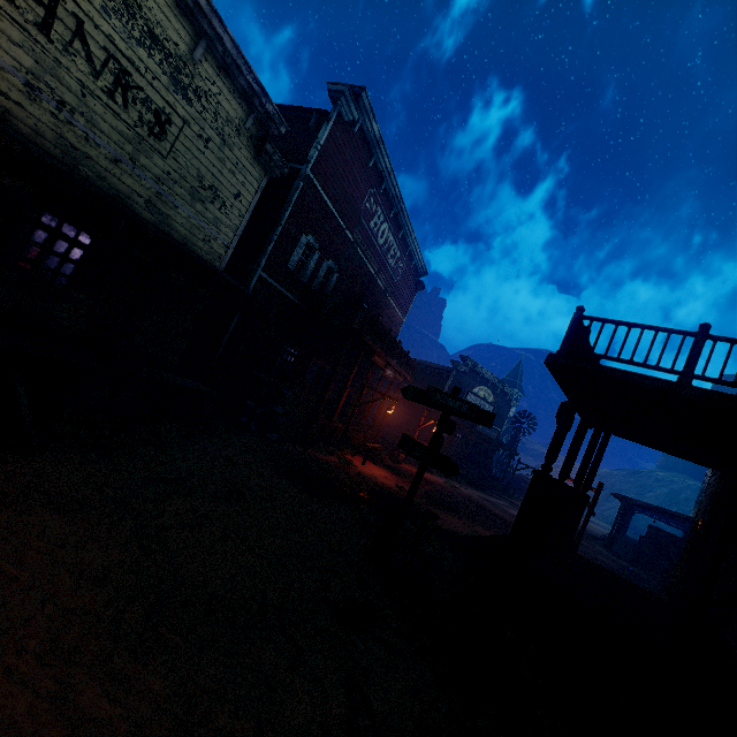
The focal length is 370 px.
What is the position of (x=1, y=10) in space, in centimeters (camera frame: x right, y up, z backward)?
(-570, 555, -572)

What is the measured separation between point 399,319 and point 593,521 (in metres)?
47.2

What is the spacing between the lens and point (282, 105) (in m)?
13.6

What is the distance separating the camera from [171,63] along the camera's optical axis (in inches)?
315

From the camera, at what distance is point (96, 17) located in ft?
22.0

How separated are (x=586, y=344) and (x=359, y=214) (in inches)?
478

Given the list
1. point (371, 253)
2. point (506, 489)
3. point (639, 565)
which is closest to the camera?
point (371, 253)

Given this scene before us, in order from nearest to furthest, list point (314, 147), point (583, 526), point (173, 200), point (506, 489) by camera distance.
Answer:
point (173, 200) < point (314, 147) < point (583, 526) < point (506, 489)

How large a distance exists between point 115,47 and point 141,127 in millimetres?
1293

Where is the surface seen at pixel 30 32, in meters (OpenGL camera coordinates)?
(-5.56, 5.53, -6.07)

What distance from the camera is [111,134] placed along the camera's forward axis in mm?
7527

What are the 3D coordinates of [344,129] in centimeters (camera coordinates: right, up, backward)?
(-89, 905, -1395)

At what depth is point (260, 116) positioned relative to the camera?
10305 millimetres

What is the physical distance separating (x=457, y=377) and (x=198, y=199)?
2363 centimetres

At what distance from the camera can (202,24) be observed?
8.09m

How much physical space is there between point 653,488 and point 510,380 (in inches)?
1598

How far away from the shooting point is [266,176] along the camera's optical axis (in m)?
11.4

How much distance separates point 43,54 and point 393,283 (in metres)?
18.5

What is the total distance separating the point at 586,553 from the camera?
18.9m

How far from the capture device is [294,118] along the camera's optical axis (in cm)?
1363

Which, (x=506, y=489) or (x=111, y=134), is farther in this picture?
(x=506, y=489)

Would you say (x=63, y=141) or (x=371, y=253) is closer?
(x=63, y=141)

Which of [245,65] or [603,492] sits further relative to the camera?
[603,492]
